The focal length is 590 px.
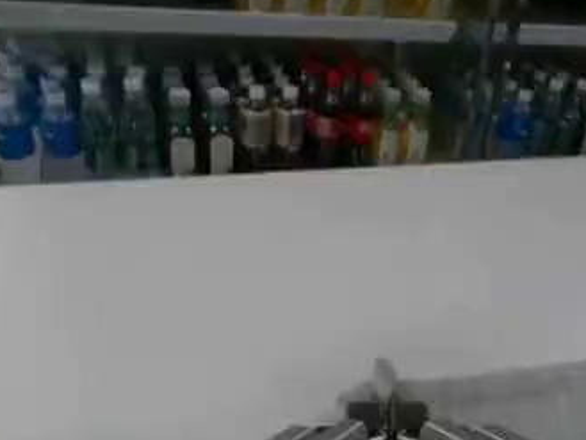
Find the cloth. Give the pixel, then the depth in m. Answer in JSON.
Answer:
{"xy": [385, 376], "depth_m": 0.255}

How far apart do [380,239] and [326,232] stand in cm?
3.2

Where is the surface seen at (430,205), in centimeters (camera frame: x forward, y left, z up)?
(39.2, -9.3, 0.9)

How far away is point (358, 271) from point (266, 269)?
0.166 feet

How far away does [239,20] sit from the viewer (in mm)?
1073

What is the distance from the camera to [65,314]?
0.920 ft

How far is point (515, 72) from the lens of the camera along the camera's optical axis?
1.427m

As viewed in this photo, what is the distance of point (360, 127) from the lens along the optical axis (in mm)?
1242

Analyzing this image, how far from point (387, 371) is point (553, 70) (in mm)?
1373

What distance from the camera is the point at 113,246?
1.078 ft

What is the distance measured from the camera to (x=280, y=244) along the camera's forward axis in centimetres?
34.0

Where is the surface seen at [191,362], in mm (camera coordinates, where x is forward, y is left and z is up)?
(257, 44, -62)

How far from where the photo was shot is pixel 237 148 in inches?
48.11

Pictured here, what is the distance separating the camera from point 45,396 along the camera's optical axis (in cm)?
23.8

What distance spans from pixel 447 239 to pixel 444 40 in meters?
0.961

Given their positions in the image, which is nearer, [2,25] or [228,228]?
[228,228]

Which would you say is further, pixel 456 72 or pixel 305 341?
pixel 456 72

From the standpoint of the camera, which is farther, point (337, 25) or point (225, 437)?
point (337, 25)
